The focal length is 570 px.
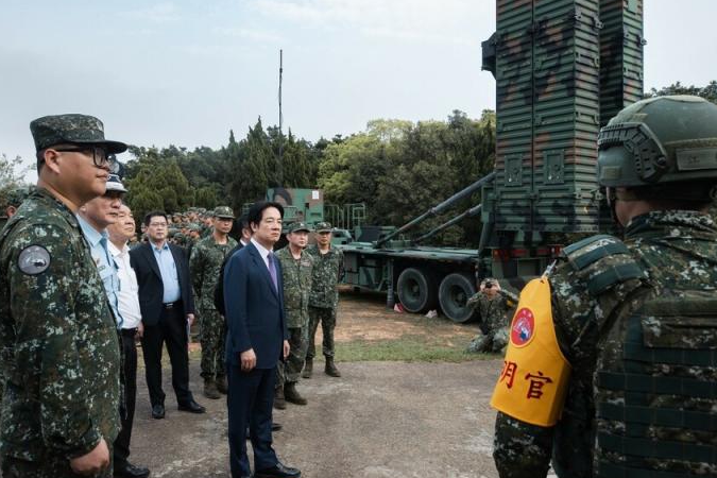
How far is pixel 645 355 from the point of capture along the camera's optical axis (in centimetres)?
135

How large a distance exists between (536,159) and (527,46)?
177cm

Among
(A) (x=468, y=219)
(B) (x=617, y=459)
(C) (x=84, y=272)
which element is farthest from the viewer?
(A) (x=468, y=219)

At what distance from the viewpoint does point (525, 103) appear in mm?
8857

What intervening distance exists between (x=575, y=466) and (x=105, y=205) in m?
2.67

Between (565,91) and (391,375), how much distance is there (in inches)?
193

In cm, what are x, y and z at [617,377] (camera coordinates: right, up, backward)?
(60, -32, -138)

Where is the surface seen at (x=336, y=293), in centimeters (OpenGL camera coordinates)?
(-27, -63, -674)

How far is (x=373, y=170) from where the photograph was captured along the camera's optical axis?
110 ft

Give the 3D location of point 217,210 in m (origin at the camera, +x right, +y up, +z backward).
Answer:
(-1.56, 0.31, -6.21)

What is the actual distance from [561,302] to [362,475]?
2.75 metres

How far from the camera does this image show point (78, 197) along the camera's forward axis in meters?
2.06

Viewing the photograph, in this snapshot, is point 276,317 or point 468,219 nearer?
point 276,317

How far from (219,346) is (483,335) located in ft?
11.7

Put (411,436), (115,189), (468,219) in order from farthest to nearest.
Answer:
(468,219) > (411,436) > (115,189)

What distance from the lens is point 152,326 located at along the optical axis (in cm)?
462

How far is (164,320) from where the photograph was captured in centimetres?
471

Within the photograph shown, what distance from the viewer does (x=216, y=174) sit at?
51387mm

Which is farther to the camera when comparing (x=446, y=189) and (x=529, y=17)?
(x=446, y=189)

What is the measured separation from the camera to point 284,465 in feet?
12.6

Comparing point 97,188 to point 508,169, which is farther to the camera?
point 508,169

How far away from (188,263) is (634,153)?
4.58 meters

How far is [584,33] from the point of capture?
823 centimetres
